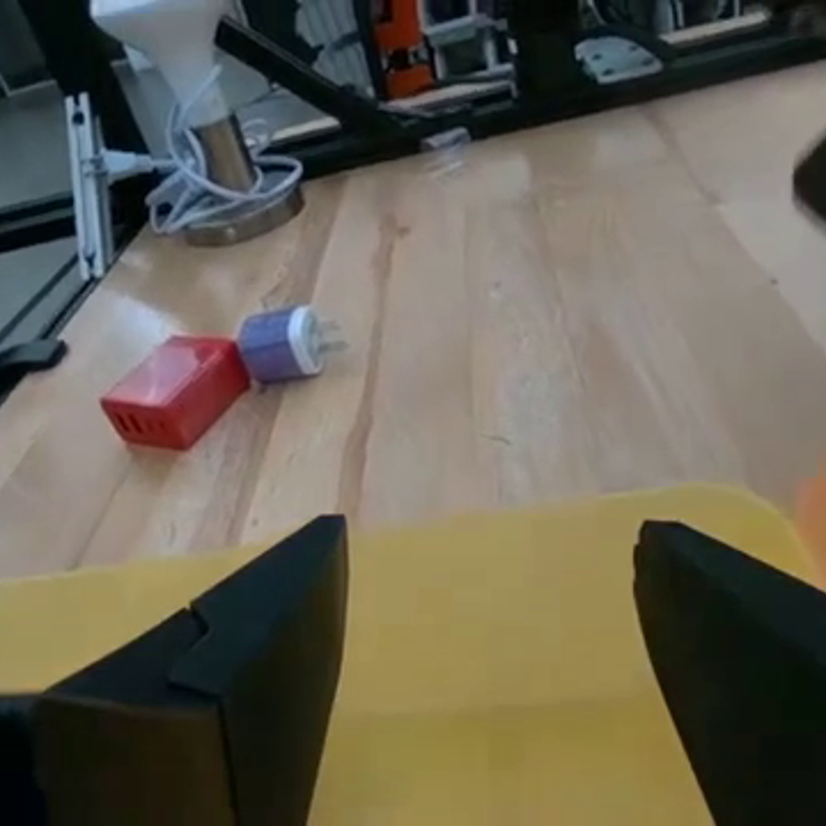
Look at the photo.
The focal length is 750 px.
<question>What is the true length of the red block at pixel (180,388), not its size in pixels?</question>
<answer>6.8 centimetres.</answer>
